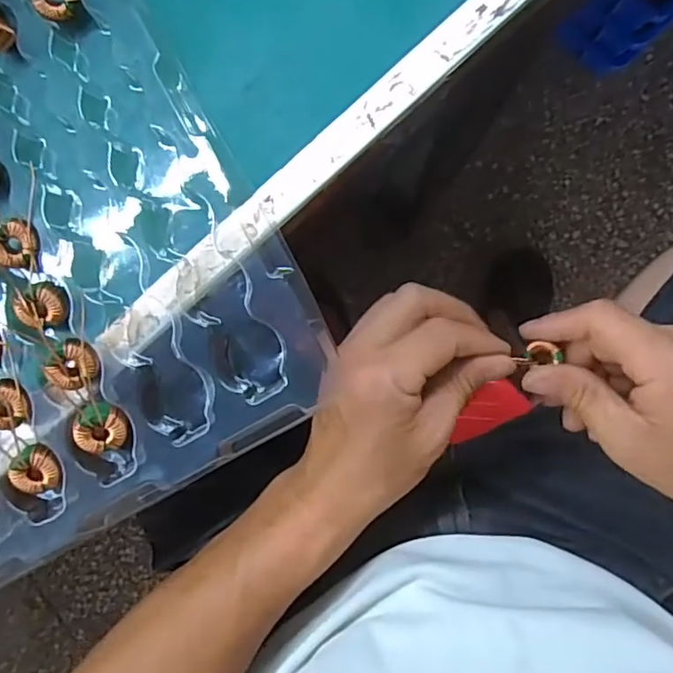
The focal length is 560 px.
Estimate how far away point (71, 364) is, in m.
0.242
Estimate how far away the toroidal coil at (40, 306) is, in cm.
25.1
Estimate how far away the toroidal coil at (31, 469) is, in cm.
24.7
